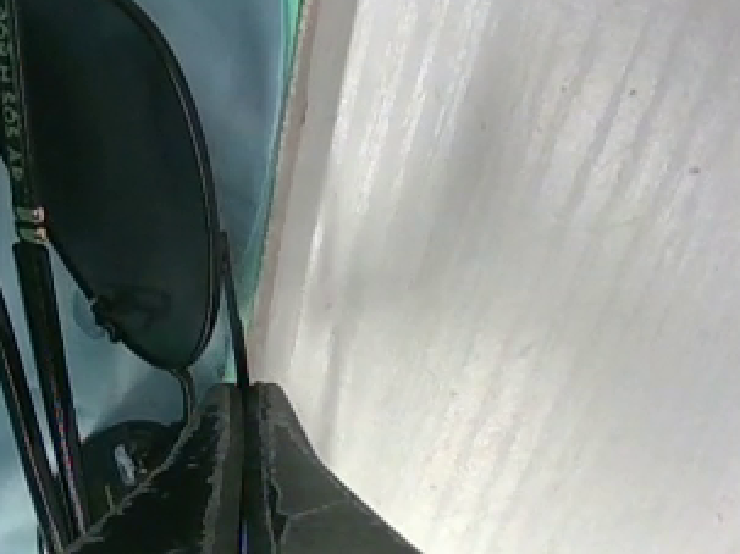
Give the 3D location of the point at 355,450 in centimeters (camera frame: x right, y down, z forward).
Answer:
(-0.3, 3.3, 18.0)

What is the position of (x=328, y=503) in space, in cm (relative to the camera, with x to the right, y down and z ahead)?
(-0.4, 2.3, 9.5)

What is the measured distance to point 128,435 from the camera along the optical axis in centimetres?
16.2

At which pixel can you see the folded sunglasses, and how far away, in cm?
[98,169], 14.5 cm

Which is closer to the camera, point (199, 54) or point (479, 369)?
point (199, 54)

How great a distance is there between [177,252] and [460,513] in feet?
0.249

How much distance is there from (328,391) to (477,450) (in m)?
0.029

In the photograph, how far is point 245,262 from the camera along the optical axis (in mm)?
164

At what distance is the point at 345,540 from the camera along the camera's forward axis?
86 millimetres

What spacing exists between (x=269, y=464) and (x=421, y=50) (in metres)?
0.075

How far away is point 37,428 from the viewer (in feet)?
0.523

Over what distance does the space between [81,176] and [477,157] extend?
0.063 meters

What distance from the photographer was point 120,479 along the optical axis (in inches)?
6.40

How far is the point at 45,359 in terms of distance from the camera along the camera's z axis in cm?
15.4

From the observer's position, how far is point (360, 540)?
0.086 metres

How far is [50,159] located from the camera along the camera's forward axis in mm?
145
